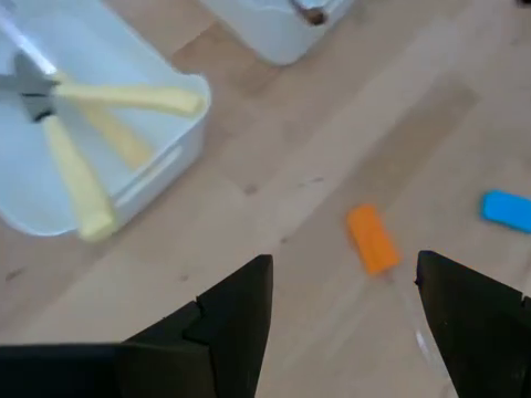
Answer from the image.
Q1. From the wrist camera view, how far is the cream handle at (169,100) from the fingertips in centimeters? Just the number.
A1. 17.2

